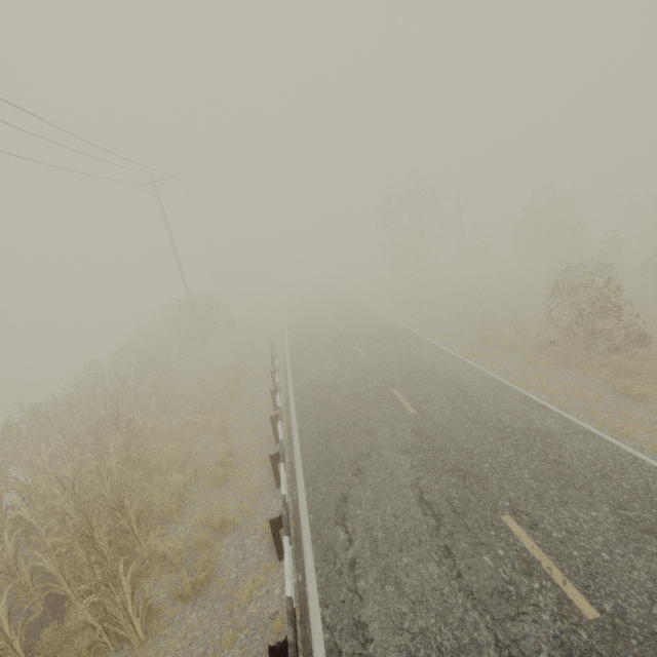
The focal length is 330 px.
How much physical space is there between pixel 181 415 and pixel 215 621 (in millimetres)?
8495

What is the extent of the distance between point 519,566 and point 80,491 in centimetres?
892

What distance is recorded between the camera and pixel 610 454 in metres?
7.17

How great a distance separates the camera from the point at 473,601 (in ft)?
15.6

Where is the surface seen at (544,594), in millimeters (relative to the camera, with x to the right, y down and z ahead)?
(3073, 3789, 4672)

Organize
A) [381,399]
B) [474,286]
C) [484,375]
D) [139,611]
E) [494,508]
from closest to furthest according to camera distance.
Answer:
[139,611] < [494,508] < [381,399] < [484,375] < [474,286]

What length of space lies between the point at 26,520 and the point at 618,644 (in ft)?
36.8

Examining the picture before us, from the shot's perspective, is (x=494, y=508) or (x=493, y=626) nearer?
(x=493, y=626)

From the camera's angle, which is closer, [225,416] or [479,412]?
[479,412]

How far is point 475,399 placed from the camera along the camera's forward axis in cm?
1019

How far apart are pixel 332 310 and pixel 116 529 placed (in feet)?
74.5

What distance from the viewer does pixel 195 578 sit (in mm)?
5848

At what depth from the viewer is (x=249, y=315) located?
31.4 meters

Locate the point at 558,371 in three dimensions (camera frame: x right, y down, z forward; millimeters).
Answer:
(8150, 1507, 11617)

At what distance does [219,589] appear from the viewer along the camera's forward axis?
5.78 m

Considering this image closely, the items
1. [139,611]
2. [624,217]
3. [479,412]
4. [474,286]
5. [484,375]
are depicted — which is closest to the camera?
[139,611]

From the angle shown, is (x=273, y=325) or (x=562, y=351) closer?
(x=562, y=351)

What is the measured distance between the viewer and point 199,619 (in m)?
5.42

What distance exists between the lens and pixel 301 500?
7.41m

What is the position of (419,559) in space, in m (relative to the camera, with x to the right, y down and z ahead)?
(1.52, 3.88, 5.51)

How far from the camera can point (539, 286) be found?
77.8 feet
